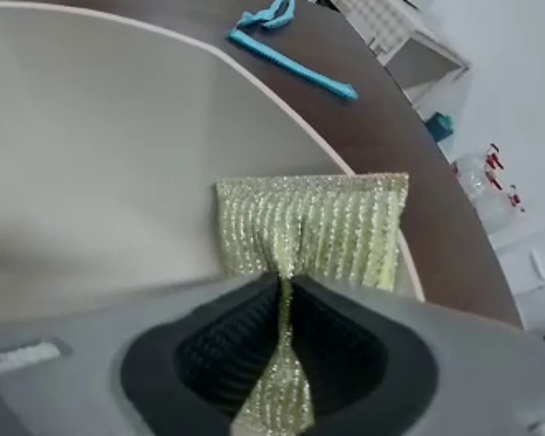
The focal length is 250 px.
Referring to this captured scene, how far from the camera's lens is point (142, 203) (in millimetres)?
136

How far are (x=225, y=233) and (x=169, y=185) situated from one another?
0.042 metres

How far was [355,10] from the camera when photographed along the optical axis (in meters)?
1.174

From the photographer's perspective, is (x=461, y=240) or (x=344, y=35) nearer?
(x=461, y=240)

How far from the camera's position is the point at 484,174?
1.291 m

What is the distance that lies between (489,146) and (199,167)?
2209mm

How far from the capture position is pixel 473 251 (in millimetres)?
300

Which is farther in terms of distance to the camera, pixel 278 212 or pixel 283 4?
pixel 283 4

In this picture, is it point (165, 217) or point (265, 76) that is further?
point (265, 76)

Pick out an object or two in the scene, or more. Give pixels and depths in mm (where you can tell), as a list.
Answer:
- glittery yellow-green scrub cloth (309,230): 122 mm
- pan (14,167)

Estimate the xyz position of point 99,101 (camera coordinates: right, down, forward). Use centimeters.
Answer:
(-9.0, -5.5, 10.5)

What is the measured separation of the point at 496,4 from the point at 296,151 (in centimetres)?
255.4

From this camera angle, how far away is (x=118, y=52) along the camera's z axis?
0.301 ft

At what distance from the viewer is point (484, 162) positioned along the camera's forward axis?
52.68 inches

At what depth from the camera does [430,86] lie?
1.776 meters

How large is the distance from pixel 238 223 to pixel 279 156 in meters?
0.041

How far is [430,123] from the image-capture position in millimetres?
1822

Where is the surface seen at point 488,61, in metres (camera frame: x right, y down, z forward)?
(1.736, -1.127, 1.342)
